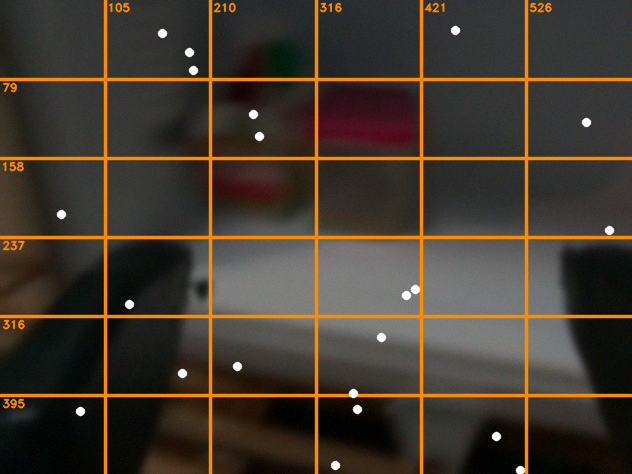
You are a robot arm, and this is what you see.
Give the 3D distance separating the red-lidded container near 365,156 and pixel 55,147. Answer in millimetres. 146 mm
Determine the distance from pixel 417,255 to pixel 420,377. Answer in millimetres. 75 mm
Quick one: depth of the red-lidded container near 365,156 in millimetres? 287 mm
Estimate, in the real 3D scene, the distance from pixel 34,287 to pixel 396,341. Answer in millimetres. 223 mm
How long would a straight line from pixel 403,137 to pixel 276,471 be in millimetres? 167 mm
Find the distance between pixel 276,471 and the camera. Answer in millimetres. 241 mm
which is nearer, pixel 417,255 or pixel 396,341 pixel 396,341
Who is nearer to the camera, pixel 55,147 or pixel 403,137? pixel 55,147
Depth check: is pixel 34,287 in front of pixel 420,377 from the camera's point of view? no
